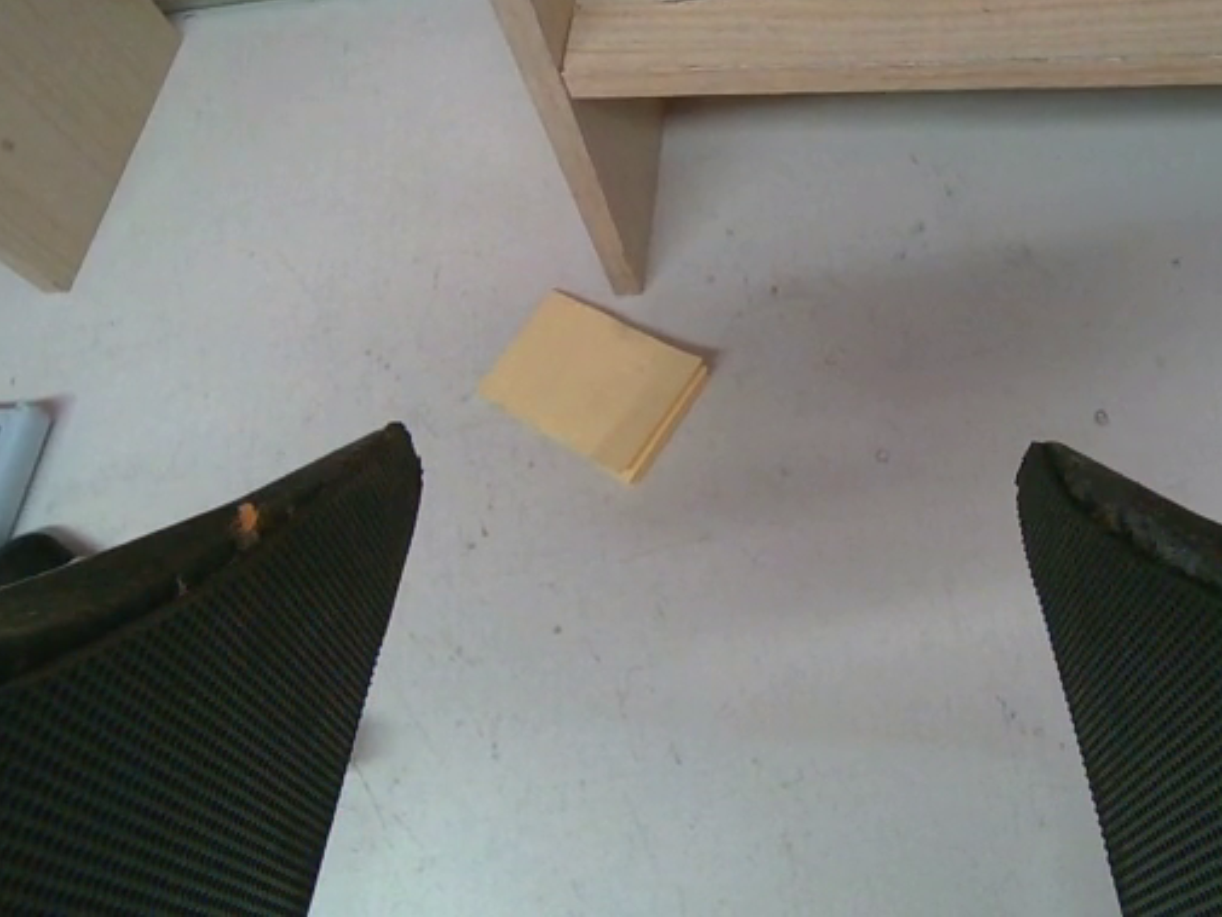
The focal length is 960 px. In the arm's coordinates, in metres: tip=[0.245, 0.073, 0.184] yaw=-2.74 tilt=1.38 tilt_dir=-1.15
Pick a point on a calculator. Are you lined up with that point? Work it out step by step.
Calculator: pixel (1, 439)
Where the gripper would land if it went straight down: (791, 669)
Error right in the picture ≈ -0.296 m
Error up in the picture ≈ 0.084 m
Picture right, in the arm's axes = (cos(yaw), sin(yaw)) = (cos(-2.74), sin(-2.74)) = (-0.920, -0.391)
Picture up, in the arm's axes = (-sin(yaw), cos(yaw)) = (0.391, -0.920)
Move = error right · picture right + error up · picture up = -0.296 · (-0.920, -0.391) + 0.084 · (0.391, -0.920) = (0.305, 0.038) m
Goal = tip + move = (0.245, 0.073) + (0.305, 0.038) = (0.550, 0.111) m
Length of the move = √(0.305² + 0.038²) = 0.307 m
Lined up (within 0.02 m)? 0.307 ≥ 0.02, so no
